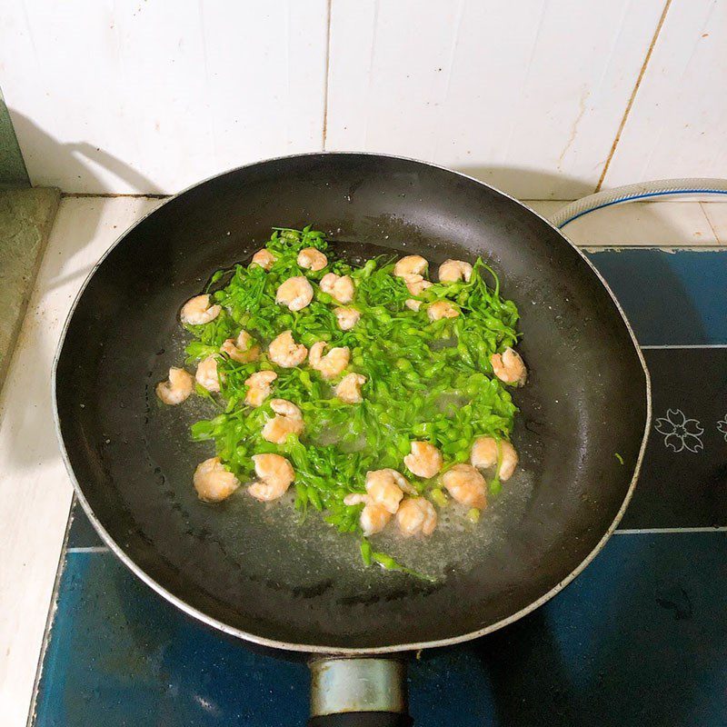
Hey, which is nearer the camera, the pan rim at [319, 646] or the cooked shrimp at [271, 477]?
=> the pan rim
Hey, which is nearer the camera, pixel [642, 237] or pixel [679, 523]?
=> pixel [679, 523]
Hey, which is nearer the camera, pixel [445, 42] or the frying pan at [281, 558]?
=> the frying pan at [281, 558]
